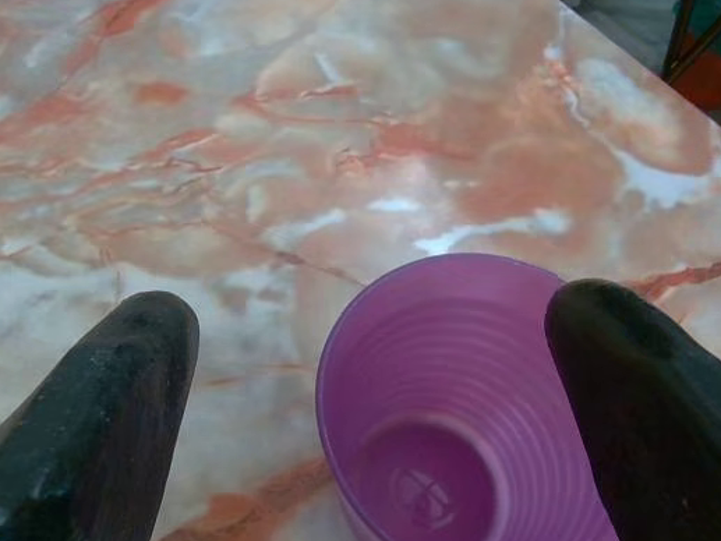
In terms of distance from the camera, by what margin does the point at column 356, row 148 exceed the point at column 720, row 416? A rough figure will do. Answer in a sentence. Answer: It's 221 mm farther away.
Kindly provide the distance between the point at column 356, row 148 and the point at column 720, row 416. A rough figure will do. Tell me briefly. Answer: About 238 mm, straight-line.
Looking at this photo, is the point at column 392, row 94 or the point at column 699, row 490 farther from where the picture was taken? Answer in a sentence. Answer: The point at column 392, row 94 is the farther one.
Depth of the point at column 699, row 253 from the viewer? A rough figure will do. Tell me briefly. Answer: About 264 mm.
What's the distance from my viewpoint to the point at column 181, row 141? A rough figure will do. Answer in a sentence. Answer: The depth is 281 mm.
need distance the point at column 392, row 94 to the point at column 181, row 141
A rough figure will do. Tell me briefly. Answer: 116 mm
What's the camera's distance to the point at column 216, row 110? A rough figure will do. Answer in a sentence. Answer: The depth is 296 mm.
